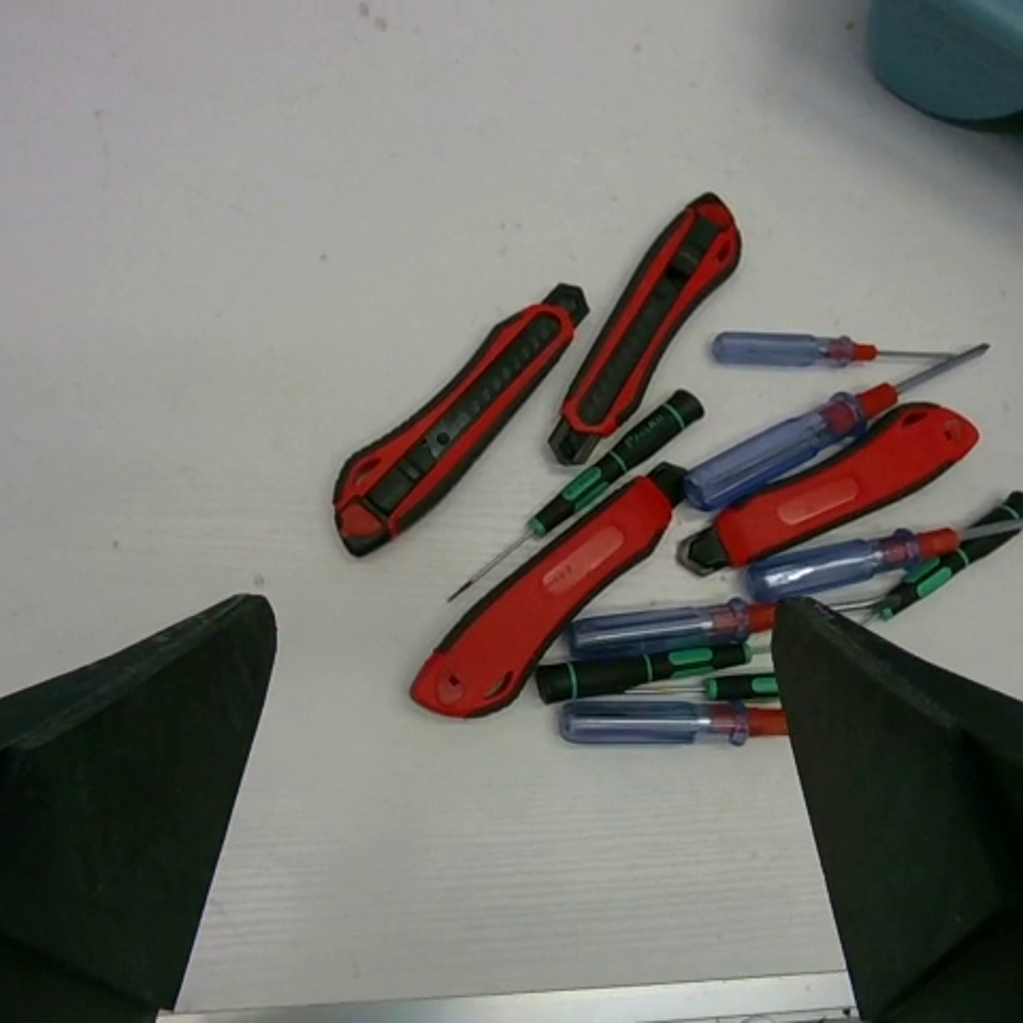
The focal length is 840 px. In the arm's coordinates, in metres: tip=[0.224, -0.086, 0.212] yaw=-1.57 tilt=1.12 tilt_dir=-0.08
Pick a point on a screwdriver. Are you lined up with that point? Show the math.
Screwdriver: at (740, 469)
Going straight down, the gripper lands at: (462, 671)
Offset right in the picture ≈ 0.126 m
Offset up in the picture ≈ 0.091 m
Picture right, in the arm's axes = (cos(yaw), sin(yaw)) = (cos(-1.57), sin(-1.57)) = (0.001, -1.000)
Picture up, in the arm's axes = (-sin(yaw), cos(yaw)) = (1.000, 0.001)
Move = offset right · picture right + offset up · picture up = 0.126 · (0.001, -1.000) + 0.091 · (1.000, 0.001) = (0.091, -0.126) m
Goal = tip + move = (0.224, -0.086) + (0.091, -0.126) = (0.315, -0.212) m
Length of the move = √(0.091² + (-0.126)²) = 0.155 m
Lined up (within 0.02 m)? 0.155 ≥ 0.02, so no
